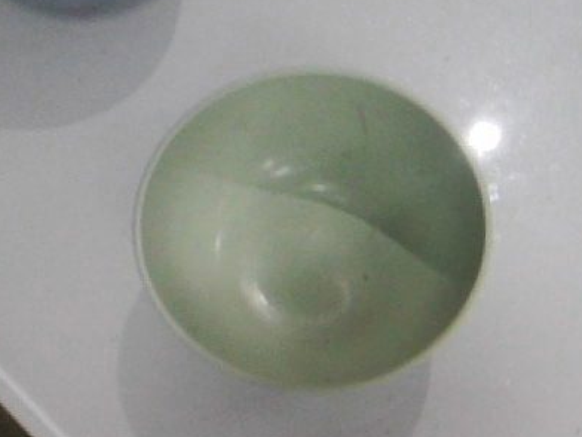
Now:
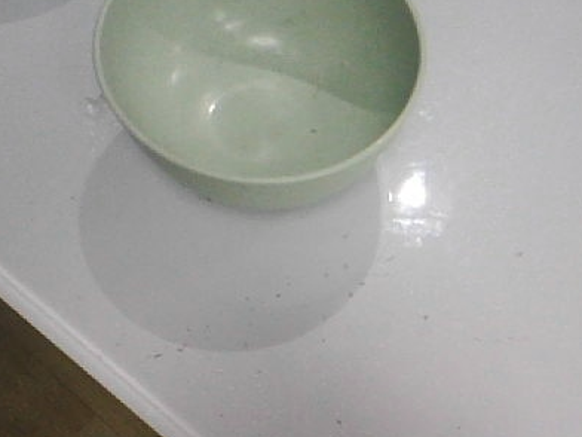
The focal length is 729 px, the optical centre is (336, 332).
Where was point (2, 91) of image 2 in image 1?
[45, 213]
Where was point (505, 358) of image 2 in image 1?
out of view
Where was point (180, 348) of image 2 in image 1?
out of view
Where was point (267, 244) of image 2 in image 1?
[308, 406]
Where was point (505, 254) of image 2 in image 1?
[561, 433]
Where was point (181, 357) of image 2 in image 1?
out of view
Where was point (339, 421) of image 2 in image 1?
out of view
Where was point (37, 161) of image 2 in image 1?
[78, 297]
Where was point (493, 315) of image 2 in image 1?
out of view
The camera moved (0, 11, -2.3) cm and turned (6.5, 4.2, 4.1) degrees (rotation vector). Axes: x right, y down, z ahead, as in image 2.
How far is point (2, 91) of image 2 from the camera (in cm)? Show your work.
Match in image 1: (45, 213)
Lens distortion: small
With the camera's turn undone = (45, 213) rotated by (-6.5, -4.2, -4.1) degrees = (-21, 318)
Shift in y = 318 - 91 = 227 px
Pixels from centre = 318 - 332 = -14 px
Depth = (focal length * move down - pixels from centre * move ahead) / shift = (729 * 11 - (-14) * (-2.3)) / 227 = (8019 - 32.2) / 227 = 7986.8 / 227 = 35.2 cm
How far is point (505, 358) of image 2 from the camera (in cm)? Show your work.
Match in image 1: out of view, so can't triangulate
Estimated depth ~ 32.2 cm
